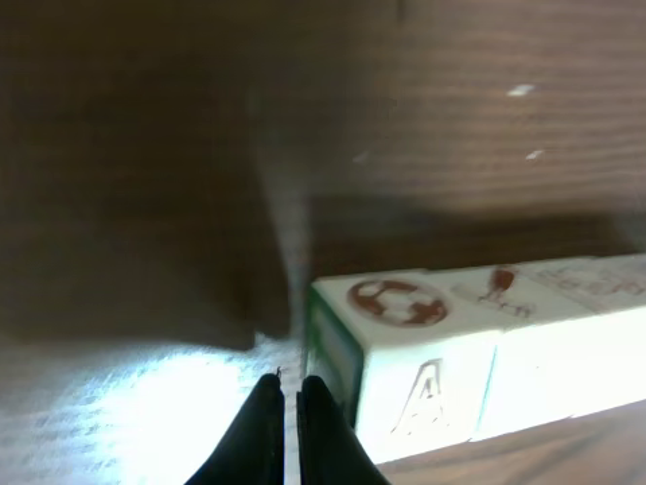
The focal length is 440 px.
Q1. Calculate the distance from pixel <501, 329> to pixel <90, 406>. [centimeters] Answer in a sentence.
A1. A straight line from pixel <501, 329> to pixel <90, 406> would be 8.9 centimeters long.

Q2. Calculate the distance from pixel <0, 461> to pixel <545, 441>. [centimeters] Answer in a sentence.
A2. A straight line from pixel <0, 461> to pixel <545, 441> would be 17.3 centimeters long.

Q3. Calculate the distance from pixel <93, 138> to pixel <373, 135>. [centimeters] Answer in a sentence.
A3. A straight line from pixel <93, 138> to pixel <373, 135> would be 5.7 centimeters long.

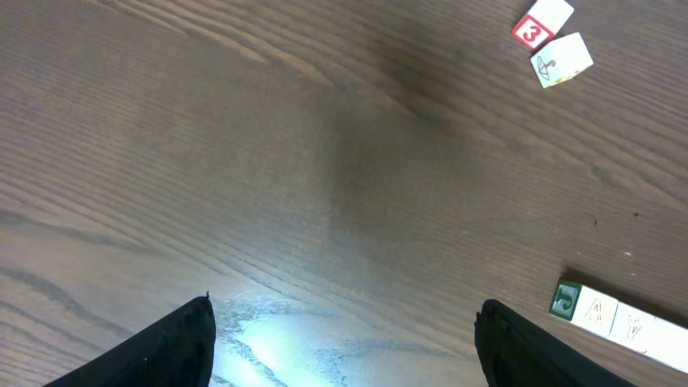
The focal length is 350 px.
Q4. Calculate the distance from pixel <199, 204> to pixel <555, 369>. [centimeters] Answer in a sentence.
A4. A straight line from pixel <199, 204> to pixel <555, 369> would be 28.0 centimeters long.

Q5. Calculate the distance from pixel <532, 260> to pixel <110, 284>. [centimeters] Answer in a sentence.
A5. A straight line from pixel <532, 260> to pixel <110, 284> would be 35.1 centimeters long.

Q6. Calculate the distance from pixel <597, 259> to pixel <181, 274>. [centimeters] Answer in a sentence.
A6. A straight line from pixel <597, 259> to pixel <181, 274> would be 35.1 centimeters long.

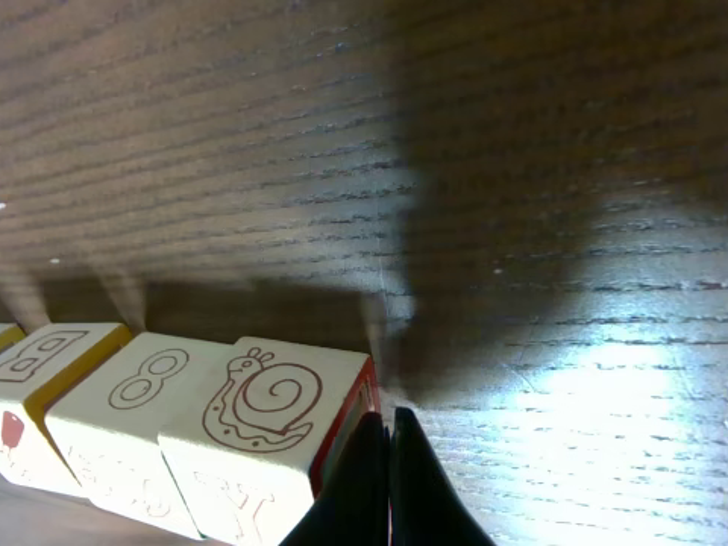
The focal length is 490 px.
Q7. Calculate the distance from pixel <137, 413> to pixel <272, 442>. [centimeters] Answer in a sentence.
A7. A straight line from pixel <137, 413> to pixel <272, 442> would be 3.3 centimeters long.

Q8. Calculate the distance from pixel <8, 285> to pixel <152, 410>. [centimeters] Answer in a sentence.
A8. A straight line from pixel <8, 285> to pixel <152, 410> would be 6.9 centimeters long.

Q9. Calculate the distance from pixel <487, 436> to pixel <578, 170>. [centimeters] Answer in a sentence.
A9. A straight line from pixel <487, 436> to pixel <578, 170> would be 5.7 centimeters long.

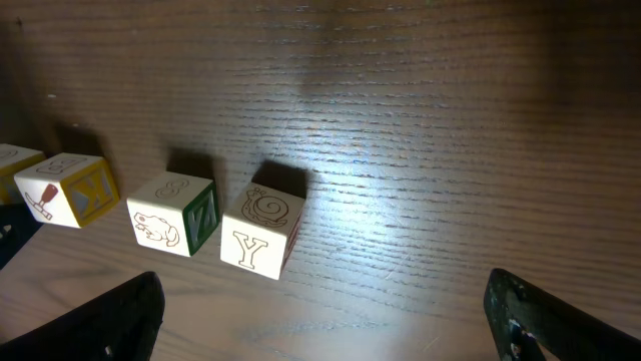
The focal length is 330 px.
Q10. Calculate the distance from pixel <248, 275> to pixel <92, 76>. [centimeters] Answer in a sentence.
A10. A straight line from pixel <248, 275> to pixel <92, 76> would be 13.6 centimeters long.

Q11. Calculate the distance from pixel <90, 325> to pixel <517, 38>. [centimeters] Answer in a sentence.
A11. A straight line from pixel <90, 325> to pixel <517, 38> would be 14.4 centimeters long.

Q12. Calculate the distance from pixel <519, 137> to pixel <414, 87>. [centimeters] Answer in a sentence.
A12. A straight line from pixel <519, 137> to pixel <414, 87> would be 4.5 centimeters long.

